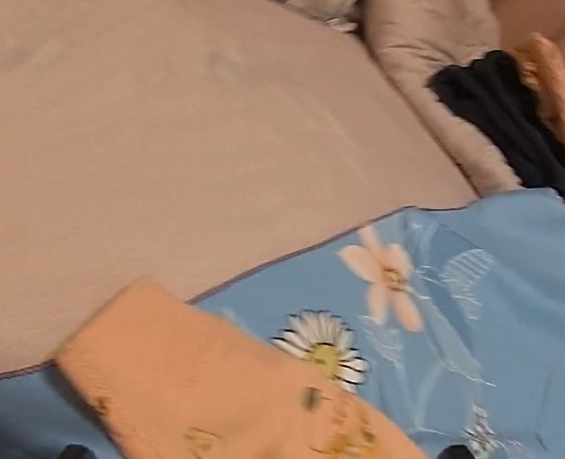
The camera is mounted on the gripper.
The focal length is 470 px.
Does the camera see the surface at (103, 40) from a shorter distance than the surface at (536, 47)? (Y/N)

Y.

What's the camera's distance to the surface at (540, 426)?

~355 mm.

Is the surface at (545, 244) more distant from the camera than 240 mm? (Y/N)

Y.

